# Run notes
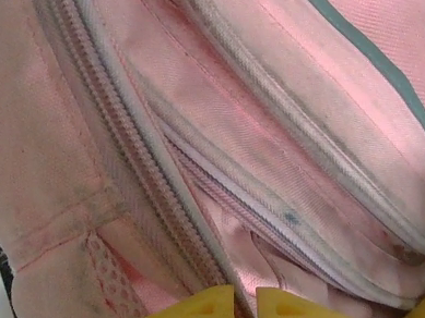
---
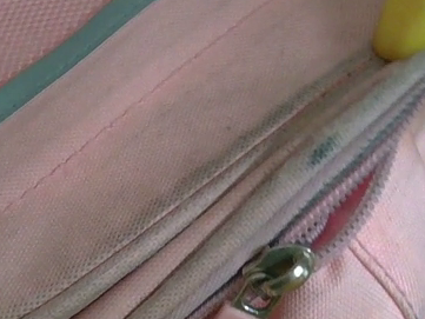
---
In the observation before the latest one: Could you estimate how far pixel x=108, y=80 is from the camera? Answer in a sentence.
The z-distance from the camera to pixel x=108, y=80 is 9.3 cm.
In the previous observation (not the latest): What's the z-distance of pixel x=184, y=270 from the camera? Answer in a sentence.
Looking through the camera, pixel x=184, y=270 is about 9.9 cm away.
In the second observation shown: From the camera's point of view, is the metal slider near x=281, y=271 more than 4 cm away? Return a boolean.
True
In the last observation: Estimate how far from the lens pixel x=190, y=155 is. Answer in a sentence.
Looking through the camera, pixel x=190, y=155 is about 9.6 cm away.
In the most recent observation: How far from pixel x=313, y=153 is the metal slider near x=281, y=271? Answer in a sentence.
The vector from the metal slider near x=281, y=271 to pixel x=313, y=153 has a length of 2.2 cm.
